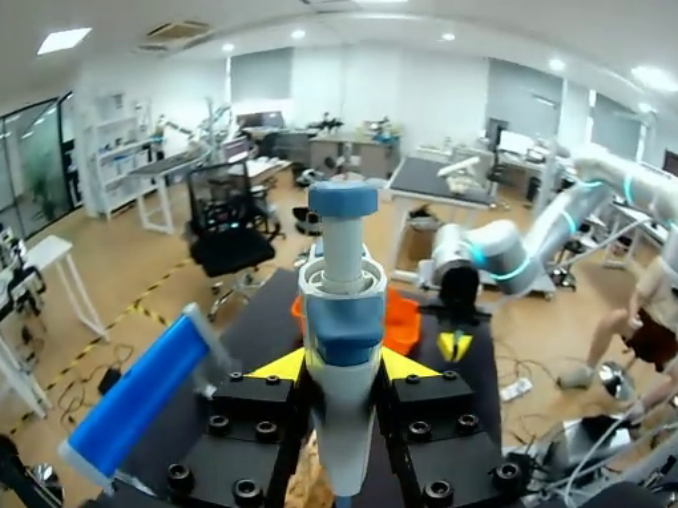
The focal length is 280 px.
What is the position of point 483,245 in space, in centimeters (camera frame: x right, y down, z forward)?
(30.5, -1.6, 54.3)

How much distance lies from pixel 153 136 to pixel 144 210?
3.388ft

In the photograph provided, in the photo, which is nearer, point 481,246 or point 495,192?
point 481,246

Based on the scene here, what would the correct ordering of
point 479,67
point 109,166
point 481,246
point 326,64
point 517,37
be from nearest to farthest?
point 481,246
point 517,37
point 109,166
point 479,67
point 326,64

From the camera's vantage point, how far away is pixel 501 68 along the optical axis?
11.799ft

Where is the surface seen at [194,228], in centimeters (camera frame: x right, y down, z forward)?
(-88.1, -15.3, 156.3)

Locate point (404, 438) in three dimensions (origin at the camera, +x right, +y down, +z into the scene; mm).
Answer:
(20, 57, 72)

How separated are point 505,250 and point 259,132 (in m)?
4.998

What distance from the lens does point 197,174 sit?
5.018 ft

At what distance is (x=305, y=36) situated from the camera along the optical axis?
144.74 inches

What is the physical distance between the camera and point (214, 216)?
1725 mm

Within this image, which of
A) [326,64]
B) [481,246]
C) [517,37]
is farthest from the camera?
[326,64]

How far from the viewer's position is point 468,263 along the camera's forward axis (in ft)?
1.459

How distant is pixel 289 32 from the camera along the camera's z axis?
337.5cm

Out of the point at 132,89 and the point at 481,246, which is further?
the point at 132,89

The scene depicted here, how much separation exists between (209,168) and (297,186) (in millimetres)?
2678

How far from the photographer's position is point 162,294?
6.295 feet

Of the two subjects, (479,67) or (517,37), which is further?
(479,67)

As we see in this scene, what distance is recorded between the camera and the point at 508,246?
517mm

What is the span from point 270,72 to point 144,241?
4.225 meters

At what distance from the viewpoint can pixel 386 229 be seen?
3.006 meters

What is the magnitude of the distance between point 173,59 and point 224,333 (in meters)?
5.515

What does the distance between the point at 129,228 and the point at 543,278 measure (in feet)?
15.260
